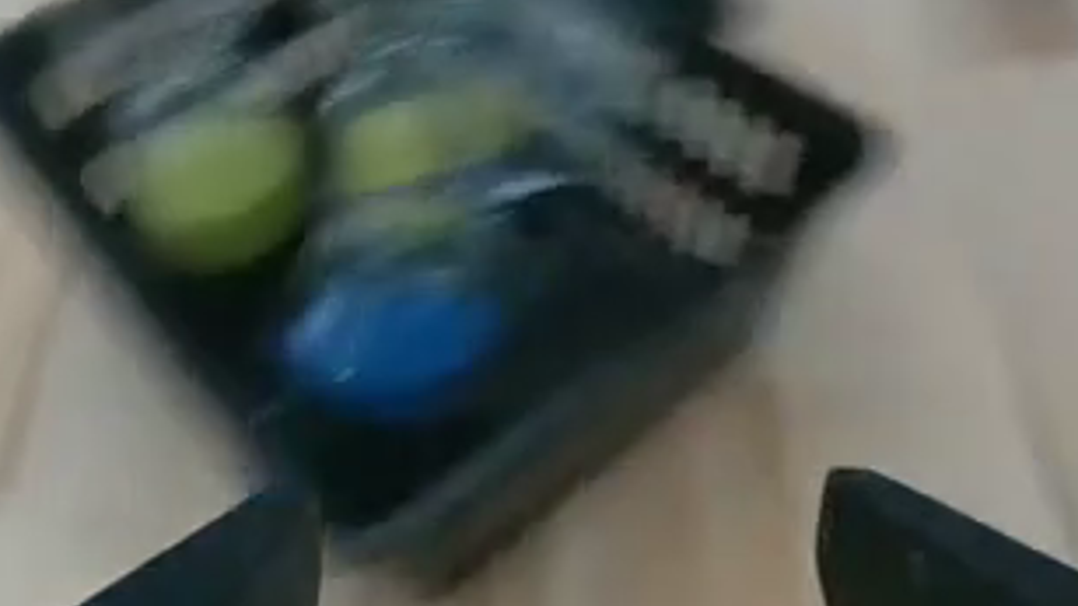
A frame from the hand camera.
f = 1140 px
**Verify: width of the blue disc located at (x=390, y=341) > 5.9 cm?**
nope

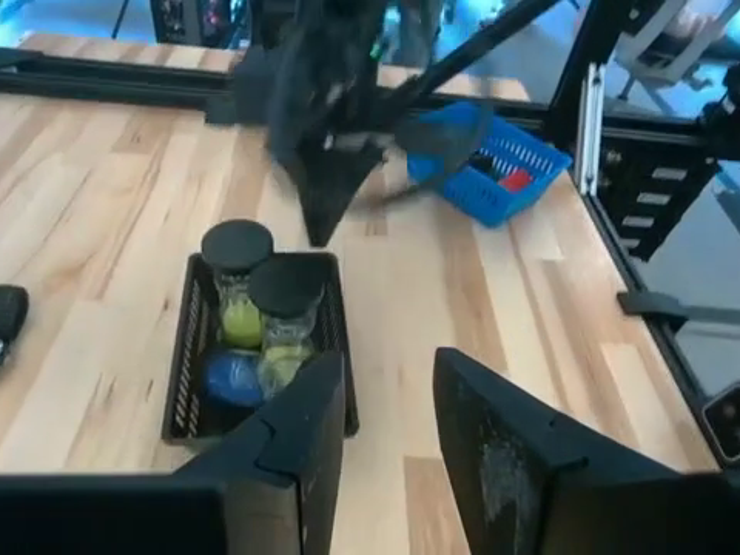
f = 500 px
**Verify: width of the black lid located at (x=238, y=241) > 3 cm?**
yep

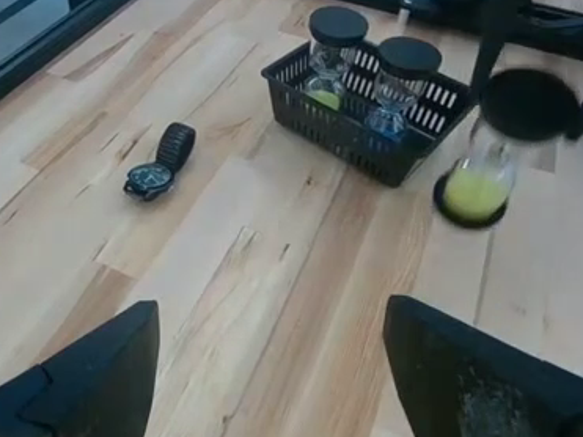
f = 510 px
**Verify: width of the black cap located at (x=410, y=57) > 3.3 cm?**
yep

